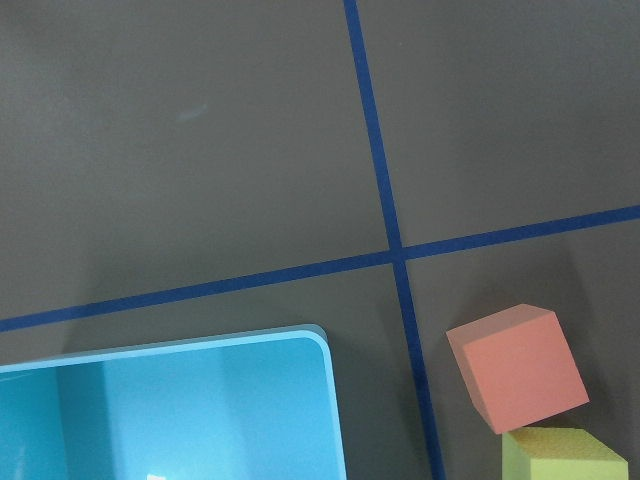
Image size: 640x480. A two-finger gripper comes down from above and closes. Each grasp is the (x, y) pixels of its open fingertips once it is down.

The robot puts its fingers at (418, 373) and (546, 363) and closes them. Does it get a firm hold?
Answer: No

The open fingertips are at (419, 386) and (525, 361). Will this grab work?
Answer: No

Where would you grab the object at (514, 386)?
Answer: [[454, 395], [565, 329]]

